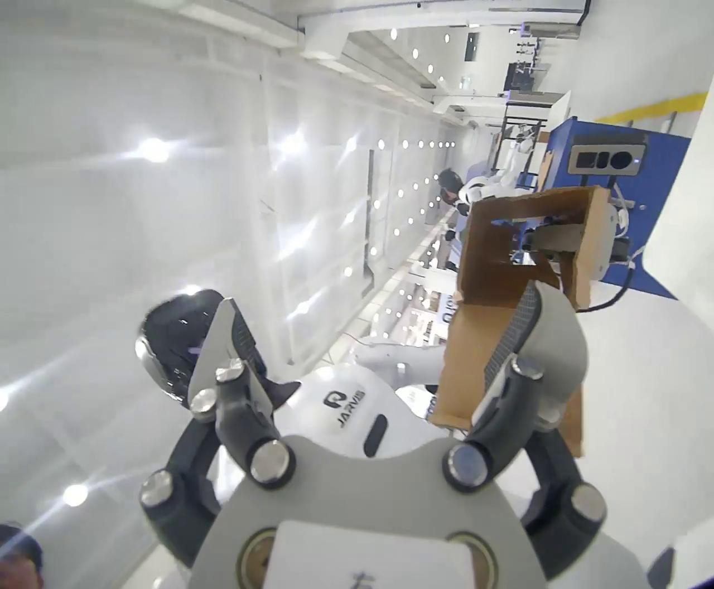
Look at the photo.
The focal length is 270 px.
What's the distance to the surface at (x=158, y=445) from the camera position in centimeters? 321 cm.
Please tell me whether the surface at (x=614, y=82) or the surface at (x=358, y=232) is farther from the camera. The surface at (x=358, y=232).
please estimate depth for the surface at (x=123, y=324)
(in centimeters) 280 cm.
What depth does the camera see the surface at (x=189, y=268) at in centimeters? 329 cm.
